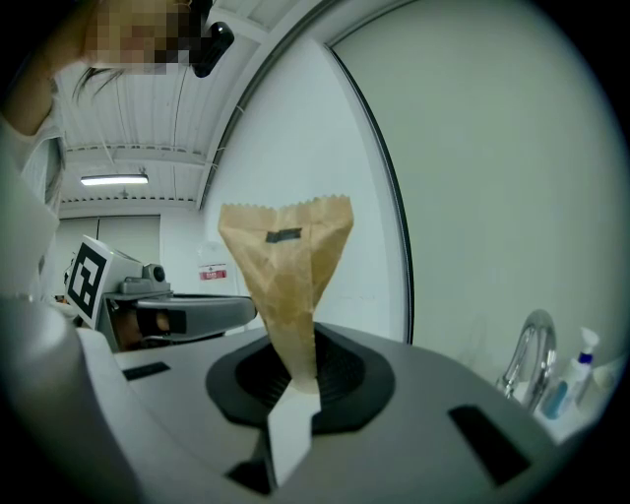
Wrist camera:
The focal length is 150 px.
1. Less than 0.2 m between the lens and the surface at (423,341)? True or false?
False.
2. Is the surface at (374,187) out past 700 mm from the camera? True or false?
False.
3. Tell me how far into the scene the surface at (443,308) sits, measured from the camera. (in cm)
Roughly 31.9 cm.
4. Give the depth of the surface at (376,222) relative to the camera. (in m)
Roughly 0.323 m.
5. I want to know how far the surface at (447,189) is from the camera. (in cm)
Roughly 30.4 cm.
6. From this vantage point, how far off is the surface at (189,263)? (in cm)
Roughly 266.4 cm.
